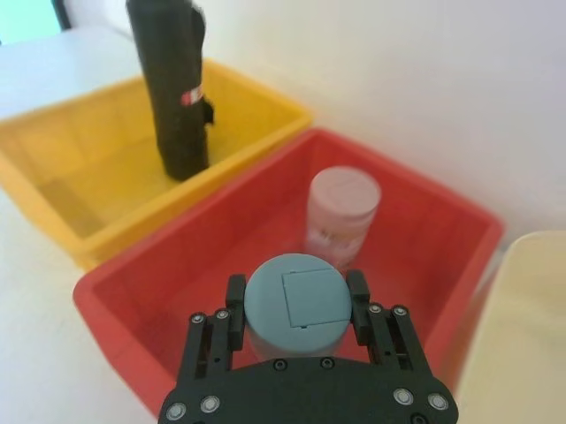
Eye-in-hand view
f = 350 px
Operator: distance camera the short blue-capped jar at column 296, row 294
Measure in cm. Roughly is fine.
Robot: It's roughly 15 centimeters from the lens.
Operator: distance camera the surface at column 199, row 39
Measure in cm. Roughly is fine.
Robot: It's roughly 27 centimeters from the lens.
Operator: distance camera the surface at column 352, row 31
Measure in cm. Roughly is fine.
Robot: It's roughly 32 centimeters from the lens.
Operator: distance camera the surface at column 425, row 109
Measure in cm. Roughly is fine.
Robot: It's roughly 32 centimeters from the lens.
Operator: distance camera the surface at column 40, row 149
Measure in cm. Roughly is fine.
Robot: It's roughly 32 centimeters from the lens.
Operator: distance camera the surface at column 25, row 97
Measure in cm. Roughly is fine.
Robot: It's roughly 45 centimeters from the lens.
